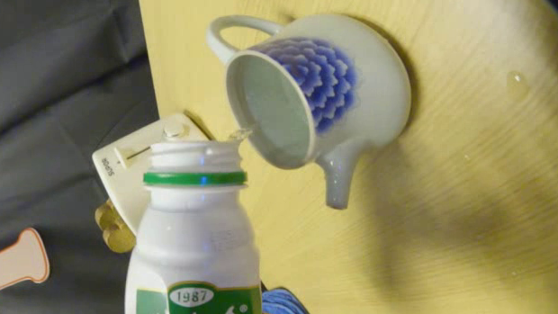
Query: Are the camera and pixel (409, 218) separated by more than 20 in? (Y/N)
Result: N
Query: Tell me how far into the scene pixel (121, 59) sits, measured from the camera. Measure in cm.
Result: Close to 52.2 cm.
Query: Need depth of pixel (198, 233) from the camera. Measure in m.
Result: Roughly 0.084 m.
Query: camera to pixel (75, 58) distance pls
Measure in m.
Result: I'd estimate 0.444 m.
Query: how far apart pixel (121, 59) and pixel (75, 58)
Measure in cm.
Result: About 10.4 cm.
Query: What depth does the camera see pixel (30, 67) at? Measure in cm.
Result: I'd estimate 38.4 cm.
